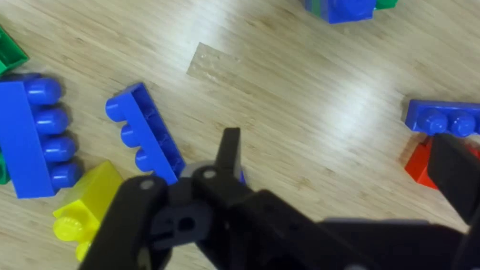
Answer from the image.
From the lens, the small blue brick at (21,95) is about 0.33 m away.
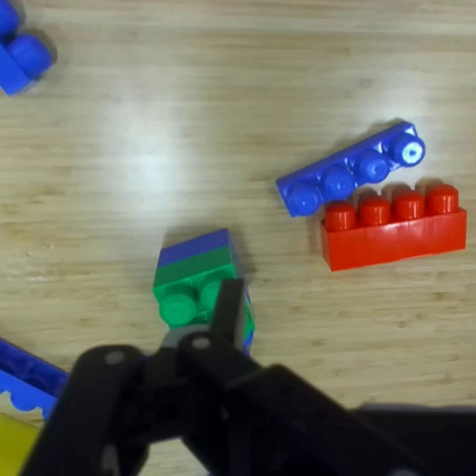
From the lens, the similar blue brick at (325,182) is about 0.40 m away.
